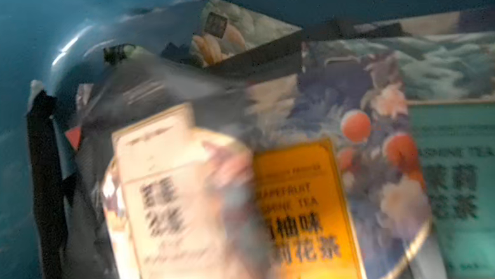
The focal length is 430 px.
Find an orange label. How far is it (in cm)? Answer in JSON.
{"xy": [301, 200], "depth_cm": 12.0}
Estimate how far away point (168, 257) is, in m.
0.12
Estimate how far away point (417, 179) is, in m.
0.11
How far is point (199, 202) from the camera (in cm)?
12.1
